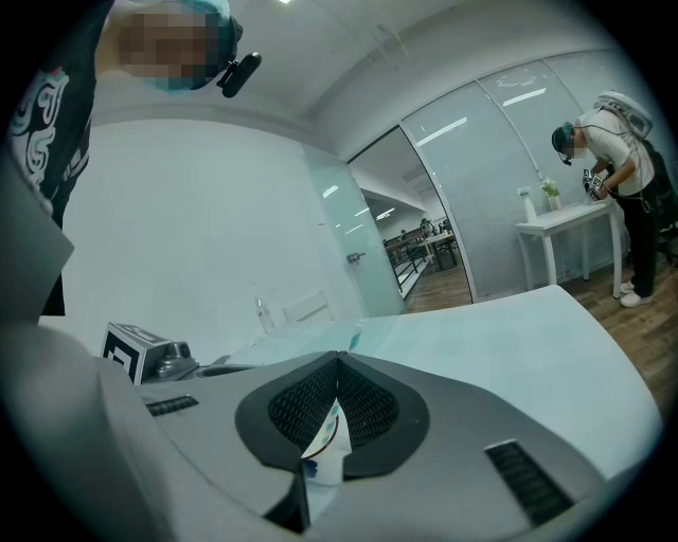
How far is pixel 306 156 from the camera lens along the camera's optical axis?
4.627 ft

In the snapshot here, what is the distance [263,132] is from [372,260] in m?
1.761

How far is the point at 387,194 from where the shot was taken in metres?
2.802

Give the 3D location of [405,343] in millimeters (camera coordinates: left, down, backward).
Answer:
(-155, 172, -344)

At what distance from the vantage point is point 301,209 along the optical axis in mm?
1278

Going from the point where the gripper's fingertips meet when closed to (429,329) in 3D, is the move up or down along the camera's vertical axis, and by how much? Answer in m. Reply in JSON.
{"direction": "down", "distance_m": 0.091}

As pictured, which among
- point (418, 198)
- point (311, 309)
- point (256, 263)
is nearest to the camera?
point (256, 263)

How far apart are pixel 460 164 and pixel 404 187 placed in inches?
66.20

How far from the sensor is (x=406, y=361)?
0.287m

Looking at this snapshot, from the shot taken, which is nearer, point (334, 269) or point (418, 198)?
point (334, 269)

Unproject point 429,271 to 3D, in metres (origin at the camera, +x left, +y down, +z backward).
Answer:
(-2.167, 0.015, -3.553)

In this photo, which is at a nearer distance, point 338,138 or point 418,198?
point 338,138

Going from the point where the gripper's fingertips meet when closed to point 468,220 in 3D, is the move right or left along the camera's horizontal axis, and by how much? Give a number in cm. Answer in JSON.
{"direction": "right", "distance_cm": 130.8}

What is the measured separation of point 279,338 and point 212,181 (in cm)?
105.2

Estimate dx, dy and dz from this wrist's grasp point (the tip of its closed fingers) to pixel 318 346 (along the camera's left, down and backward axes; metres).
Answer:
(0.062, 0.196, -0.387)

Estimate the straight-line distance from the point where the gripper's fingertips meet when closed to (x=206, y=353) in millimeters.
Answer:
883

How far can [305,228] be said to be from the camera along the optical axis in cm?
125.7

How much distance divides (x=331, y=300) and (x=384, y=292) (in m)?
0.791

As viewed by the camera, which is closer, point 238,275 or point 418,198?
point 238,275

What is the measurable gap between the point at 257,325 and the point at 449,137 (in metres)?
2.352

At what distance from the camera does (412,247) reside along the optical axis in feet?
11.683

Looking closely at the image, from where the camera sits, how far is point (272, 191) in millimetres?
1119

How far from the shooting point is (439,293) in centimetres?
219.8

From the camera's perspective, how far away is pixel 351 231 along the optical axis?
164.1 centimetres

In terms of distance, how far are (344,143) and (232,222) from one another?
1.942 m

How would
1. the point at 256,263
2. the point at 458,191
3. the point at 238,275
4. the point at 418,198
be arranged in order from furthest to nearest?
the point at 418,198, the point at 458,191, the point at 256,263, the point at 238,275

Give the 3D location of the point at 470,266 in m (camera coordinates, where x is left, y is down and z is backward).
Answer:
(-1.382, -0.049, -1.407)
